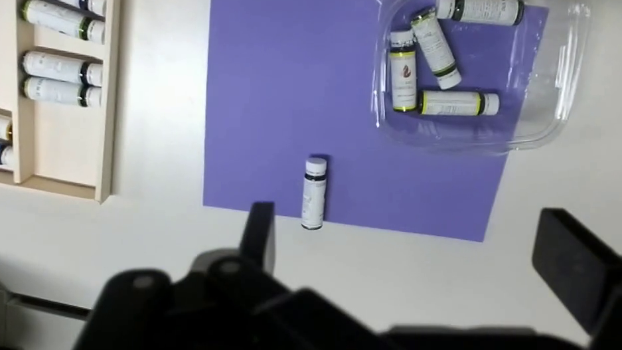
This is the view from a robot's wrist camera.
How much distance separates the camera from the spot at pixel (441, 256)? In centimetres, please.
57.8 centimetres
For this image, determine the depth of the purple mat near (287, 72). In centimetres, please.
50.2 centimetres
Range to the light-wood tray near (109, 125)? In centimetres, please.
51.9 centimetres
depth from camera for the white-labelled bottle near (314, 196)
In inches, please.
21.0 inches
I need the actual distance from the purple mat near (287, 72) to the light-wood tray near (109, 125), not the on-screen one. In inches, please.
7.8 inches
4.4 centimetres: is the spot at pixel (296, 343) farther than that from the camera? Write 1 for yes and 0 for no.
1
